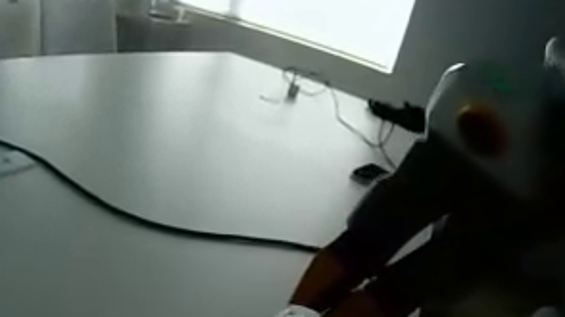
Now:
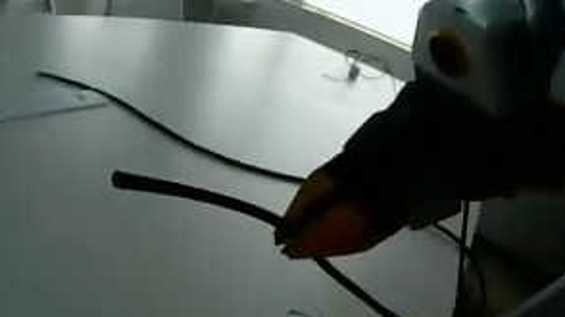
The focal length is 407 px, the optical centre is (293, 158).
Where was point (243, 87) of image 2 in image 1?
[180, 120]
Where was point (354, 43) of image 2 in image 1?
[292, 57]
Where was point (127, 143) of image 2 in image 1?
[53, 212]
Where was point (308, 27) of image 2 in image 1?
[245, 45]
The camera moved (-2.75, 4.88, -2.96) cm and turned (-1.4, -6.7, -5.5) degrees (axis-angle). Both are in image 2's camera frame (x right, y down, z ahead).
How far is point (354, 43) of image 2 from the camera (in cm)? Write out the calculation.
Match in image 1: (292, 57)
Lens distortion: small
Without the rotation = (292, 57) rotated by (1.4, 6.7, 5.5) degrees = (350, 48)
Parallax in y = 48 - 43 = 5 px, too small to triangulate
Estimated depth ≈ 255.3 cm
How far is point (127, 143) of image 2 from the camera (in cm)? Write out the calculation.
Match in image 1: (53, 212)
Lens distortion: too large to triangulate
Estimated depth ≈ 51.8 cm
